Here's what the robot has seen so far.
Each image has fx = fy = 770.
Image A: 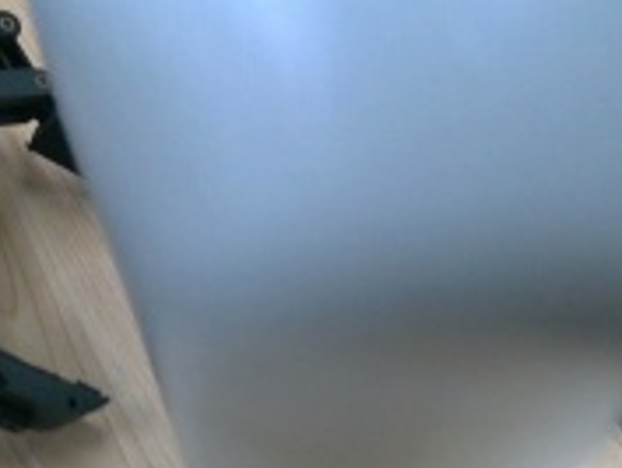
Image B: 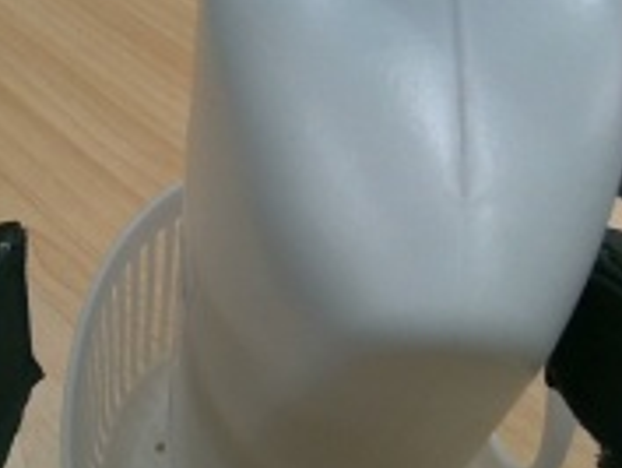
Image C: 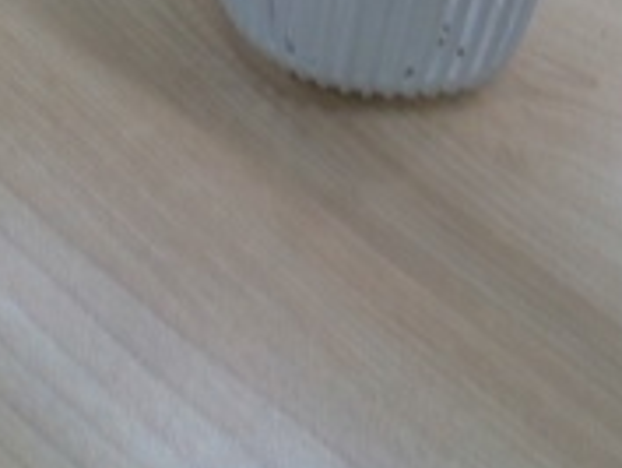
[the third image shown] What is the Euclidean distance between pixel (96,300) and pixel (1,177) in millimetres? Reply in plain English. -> 50 mm or so.
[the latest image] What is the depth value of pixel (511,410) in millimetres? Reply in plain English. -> About 183 mm from the camera.
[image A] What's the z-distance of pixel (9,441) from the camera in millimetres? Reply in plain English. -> I'd estimate 216 mm.
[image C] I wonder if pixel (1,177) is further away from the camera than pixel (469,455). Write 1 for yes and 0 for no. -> 1
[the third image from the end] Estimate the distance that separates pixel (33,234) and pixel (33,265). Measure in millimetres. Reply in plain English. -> Straight line: 14 mm.
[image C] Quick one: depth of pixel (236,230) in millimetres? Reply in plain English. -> It's roughly 203 mm from the lens.
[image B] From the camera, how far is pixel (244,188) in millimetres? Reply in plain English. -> About 80 mm from the camera.
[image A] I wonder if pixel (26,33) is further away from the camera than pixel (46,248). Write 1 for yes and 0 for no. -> 1
